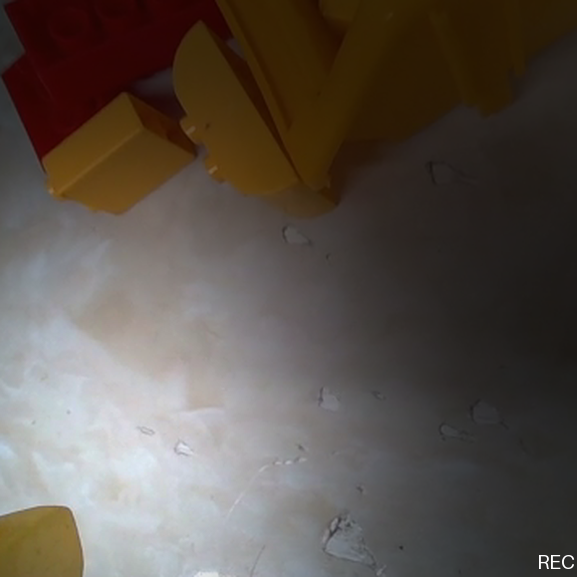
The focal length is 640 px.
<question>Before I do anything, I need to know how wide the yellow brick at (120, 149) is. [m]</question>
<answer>0.044 meters</answer>
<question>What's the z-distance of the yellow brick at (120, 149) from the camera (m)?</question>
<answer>0.201 meters</answer>
